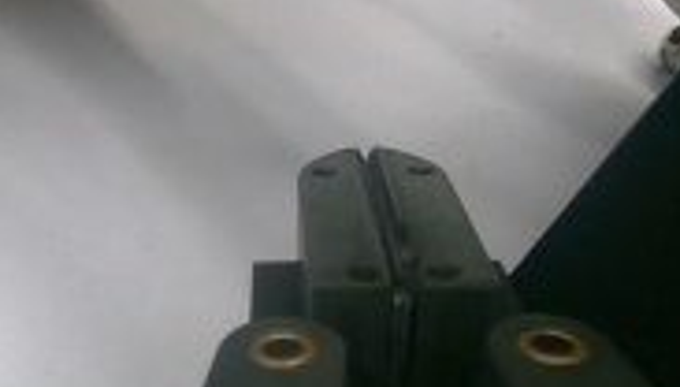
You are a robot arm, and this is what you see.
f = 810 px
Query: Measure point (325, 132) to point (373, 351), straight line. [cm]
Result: I get 8.3 centimetres.
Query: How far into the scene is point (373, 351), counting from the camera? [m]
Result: Point (373, 351) sits about 0.078 metres away.
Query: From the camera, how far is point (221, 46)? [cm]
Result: Point (221, 46) sits about 16.7 centimetres away.
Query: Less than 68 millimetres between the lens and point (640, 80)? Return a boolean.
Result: false
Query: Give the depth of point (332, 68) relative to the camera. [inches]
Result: That's 6.5 inches.
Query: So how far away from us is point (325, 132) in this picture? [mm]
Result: The depth is 156 millimetres.
